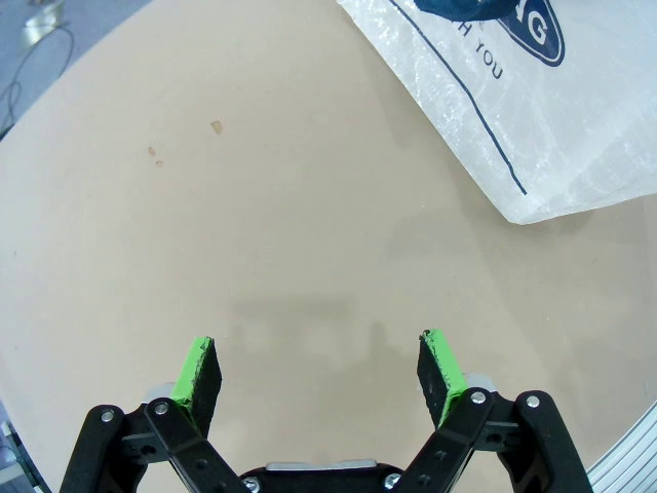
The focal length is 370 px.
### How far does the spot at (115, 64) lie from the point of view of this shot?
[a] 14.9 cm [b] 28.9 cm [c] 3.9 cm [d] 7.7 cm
[b] 28.9 cm

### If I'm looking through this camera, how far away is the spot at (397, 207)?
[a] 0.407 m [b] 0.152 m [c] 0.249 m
[c] 0.249 m

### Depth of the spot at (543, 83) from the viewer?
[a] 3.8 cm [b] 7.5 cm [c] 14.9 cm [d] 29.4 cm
[c] 14.9 cm

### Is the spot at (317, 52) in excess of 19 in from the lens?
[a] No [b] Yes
[a] No

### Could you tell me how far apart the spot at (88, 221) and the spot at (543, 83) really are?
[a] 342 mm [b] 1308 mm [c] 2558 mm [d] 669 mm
[a] 342 mm

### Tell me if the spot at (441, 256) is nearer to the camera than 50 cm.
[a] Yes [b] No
[a] Yes

